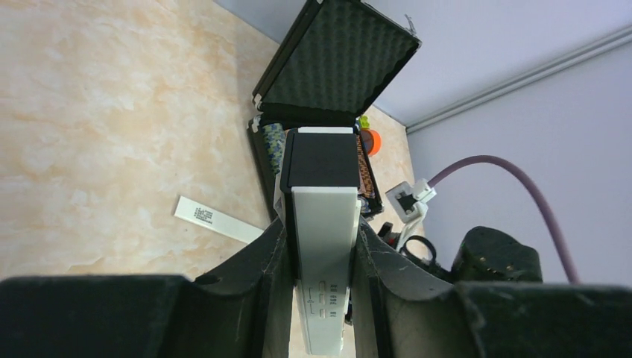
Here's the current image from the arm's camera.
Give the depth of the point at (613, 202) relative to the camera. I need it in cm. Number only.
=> 69.4
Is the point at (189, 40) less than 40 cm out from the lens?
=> no
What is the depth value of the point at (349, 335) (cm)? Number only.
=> 56.4
